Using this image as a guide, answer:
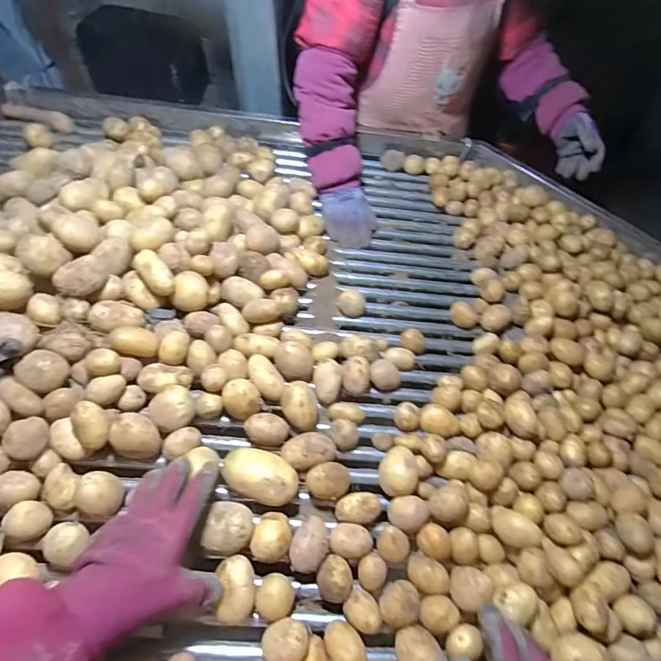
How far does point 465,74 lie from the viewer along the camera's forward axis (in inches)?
32.55

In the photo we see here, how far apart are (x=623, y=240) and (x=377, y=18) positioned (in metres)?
0.612

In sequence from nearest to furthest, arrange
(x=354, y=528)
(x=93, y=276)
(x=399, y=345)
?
1. (x=354, y=528)
2. (x=93, y=276)
3. (x=399, y=345)

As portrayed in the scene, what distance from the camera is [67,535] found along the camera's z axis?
0.447 m

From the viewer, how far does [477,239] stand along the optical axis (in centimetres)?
80.2

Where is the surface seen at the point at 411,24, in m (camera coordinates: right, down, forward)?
(0.139, -0.523, 0.730)

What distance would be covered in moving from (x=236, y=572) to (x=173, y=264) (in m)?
0.401

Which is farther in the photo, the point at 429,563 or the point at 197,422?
the point at 197,422

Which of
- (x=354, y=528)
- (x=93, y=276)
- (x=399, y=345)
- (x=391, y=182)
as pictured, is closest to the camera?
(x=354, y=528)

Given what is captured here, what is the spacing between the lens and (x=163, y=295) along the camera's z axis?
1.974ft

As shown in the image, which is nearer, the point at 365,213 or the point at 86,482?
the point at 86,482

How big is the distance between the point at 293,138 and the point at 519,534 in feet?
2.768

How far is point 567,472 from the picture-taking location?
0.542 meters

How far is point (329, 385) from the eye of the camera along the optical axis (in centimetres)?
58.1

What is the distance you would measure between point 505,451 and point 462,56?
69.5 cm

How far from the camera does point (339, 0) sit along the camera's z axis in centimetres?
69.4

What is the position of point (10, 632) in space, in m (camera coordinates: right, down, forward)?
(-0.218, 0.205, 0.294)

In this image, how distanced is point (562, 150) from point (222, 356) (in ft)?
2.645

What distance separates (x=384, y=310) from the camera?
715 mm

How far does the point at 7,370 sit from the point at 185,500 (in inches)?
10.97

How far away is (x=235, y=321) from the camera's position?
0.623m

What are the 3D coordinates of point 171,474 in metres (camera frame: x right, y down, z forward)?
(-0.168, 0.153, 0.454)

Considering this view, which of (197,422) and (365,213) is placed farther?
(365,213)
